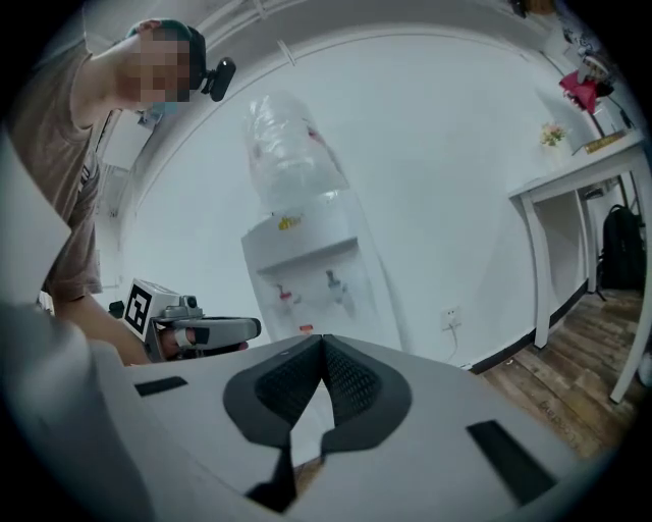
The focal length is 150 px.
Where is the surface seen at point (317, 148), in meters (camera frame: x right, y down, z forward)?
(-0.024, -0.331, 0.396)

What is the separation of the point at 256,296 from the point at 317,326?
0.168m

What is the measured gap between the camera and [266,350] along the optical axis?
7.6 cm

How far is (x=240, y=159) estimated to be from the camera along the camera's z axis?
0.714 m

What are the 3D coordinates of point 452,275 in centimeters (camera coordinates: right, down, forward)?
(48.2, 5.9, 48.4)

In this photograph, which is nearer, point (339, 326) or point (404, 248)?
point (339, 326)

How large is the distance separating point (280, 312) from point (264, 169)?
413 millimetres

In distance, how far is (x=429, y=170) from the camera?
0.490 metres

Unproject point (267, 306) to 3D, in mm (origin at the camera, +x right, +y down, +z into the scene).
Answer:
(-141, 112, 353)

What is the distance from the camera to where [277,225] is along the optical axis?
32.7 cm

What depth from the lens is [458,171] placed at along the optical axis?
45.7cm

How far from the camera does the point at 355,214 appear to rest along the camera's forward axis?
0.290 m

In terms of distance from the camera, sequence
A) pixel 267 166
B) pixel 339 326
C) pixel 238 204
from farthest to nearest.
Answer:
pixel 238 204
pixel 267 166
pixel 339 326

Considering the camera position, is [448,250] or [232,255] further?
[232,255]

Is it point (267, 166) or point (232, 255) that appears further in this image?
point (232, 255)

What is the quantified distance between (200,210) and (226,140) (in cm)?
49.5

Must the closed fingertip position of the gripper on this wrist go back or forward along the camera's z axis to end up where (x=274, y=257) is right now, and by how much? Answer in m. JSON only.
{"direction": "forward", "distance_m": 0.225}

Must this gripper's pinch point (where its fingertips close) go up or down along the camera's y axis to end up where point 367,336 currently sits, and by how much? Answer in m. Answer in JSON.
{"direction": "down", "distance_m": 0.119}

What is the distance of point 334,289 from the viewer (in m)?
0.336

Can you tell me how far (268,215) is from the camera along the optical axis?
48.2 cm

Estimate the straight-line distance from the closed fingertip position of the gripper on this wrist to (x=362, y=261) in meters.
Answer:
0.220

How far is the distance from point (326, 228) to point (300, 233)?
57 mm

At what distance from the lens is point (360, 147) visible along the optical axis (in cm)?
55.1

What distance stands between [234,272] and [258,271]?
0.495 m

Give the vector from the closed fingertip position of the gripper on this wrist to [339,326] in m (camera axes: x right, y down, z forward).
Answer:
(0.040, 0.100, 0.229)

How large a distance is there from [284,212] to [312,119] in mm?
419

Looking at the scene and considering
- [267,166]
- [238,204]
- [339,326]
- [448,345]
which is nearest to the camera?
[339,326]
